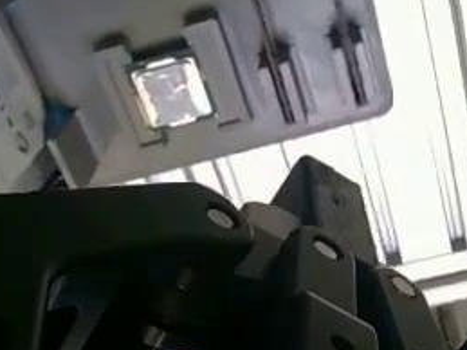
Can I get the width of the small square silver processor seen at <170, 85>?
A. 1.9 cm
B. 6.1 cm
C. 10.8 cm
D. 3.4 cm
D.
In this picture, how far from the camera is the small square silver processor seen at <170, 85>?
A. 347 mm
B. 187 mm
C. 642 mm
A.
